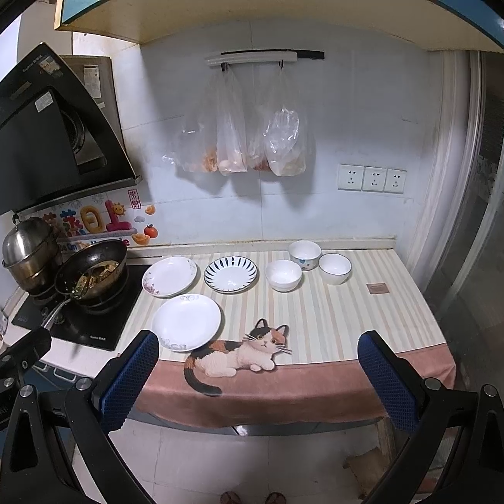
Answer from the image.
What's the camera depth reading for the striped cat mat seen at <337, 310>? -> Approx. 72.3 centimetres.
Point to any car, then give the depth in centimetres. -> Car not found.
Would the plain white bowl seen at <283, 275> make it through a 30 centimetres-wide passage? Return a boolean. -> True
